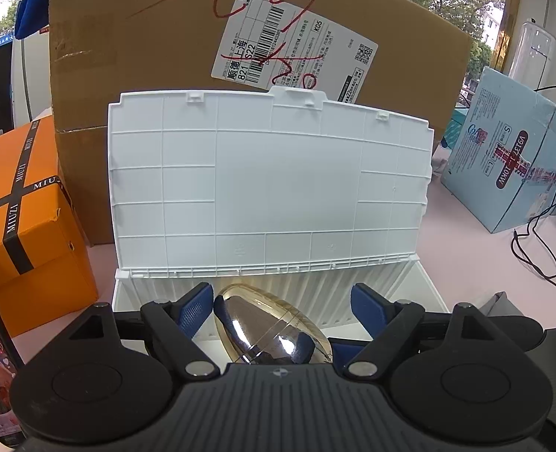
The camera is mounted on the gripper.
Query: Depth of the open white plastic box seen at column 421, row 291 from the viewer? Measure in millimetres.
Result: 190mm
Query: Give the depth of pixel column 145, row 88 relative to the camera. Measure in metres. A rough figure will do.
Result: 0.18m
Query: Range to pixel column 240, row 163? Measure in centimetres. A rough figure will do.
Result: 15cm
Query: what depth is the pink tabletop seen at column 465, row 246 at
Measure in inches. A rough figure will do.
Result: 15in
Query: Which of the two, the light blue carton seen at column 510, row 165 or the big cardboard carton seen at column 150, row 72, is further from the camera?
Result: The light blue carton
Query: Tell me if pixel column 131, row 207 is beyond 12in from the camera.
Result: No
